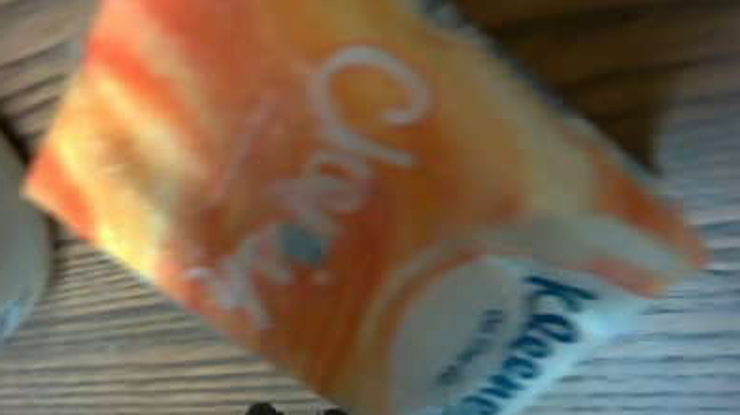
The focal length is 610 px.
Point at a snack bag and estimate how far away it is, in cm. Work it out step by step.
Position in the image: (310, 159)
Endpoints: (103, 0), (593, 346)
Span in the image = √((593 − 103)² + (346 − 0)²) = 600 px
Physical span ≈ 7.1 cm
Depth = focal length × physical span ÷ span in the image = 610 × 7.1 ÷ 600 = 7.2 cm
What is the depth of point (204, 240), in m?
0.081
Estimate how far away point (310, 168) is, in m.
0.073
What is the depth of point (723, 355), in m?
0.099
